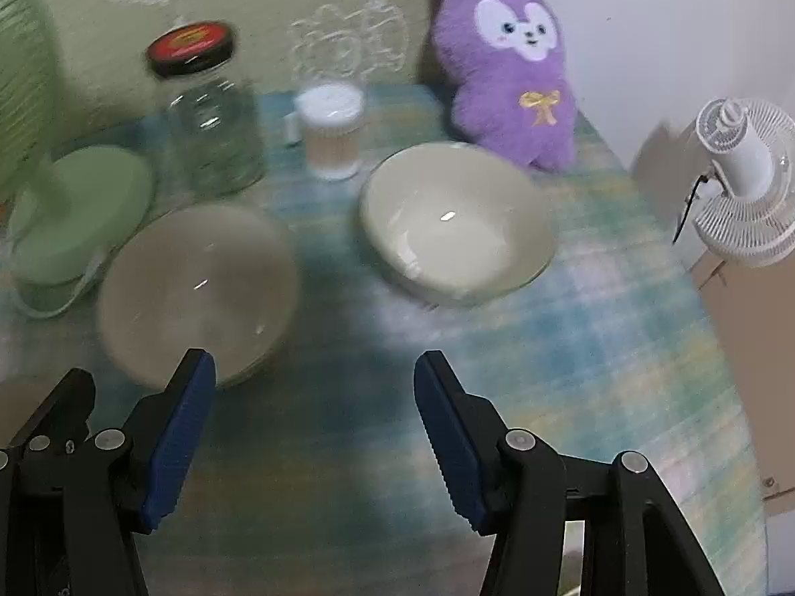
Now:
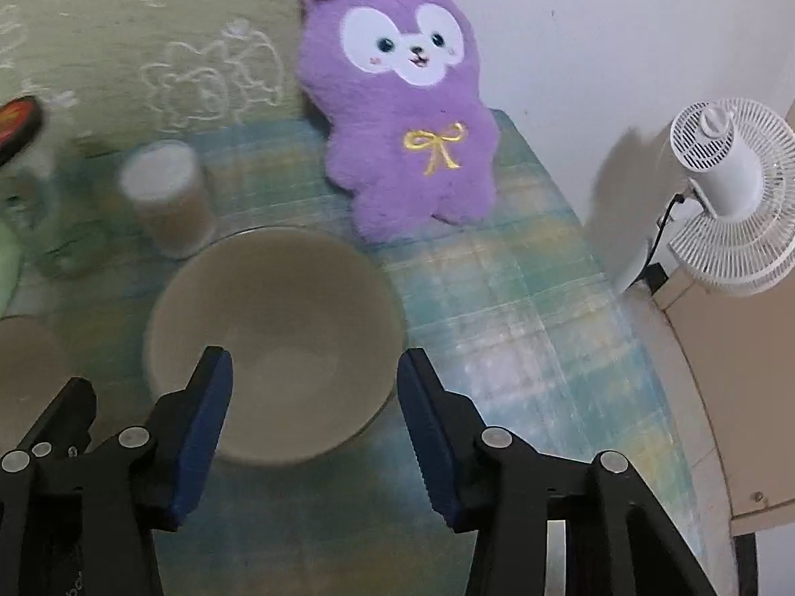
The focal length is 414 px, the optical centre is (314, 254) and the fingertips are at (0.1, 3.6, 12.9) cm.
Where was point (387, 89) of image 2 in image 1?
[510, 60]
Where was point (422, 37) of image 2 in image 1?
[531, 26]
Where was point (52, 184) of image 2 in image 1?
[241, 96]
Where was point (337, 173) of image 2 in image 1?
[468, 120]
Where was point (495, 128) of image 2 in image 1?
[574, 101]
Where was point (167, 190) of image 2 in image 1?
[345, 115]
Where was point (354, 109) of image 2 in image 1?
[484, 72]
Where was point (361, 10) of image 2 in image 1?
[488, 0]
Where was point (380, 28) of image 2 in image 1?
[503, 15]
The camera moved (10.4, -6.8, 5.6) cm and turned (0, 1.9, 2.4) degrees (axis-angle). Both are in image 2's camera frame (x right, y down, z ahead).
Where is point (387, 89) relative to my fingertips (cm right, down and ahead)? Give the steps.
Same point in image 1: (510, 60)
Lens distortion: too large to triangulate
Depth by eye ≈ 24.6 cm
Right of the camera ≈ 4.7 cm
Down from the camera ≈ -10.5 cm
Offset = (right, down, depth) - fingertips = (4.7, -10.5, 24.6) - (0.1, 3.6, 12.9) = (4.6, -14.1, 11.7) cm
Between the fingers? no
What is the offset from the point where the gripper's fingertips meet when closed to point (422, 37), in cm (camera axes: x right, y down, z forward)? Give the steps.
Same point in image 1: (531, 26)
Lens distortion: too large to triangulate
Depth by eye ≈ 24.2 cm
Right of the camera ≈ 7.2 cm
Down from the camera ≈ -14.4 cm
Offset = (right, down, depth) - fingertips = (7.2, -14.4, 24.2) - (0.1, 3.6, 12.9) = (7.1, -18.0, 11.3) cm
Between the fingers? no
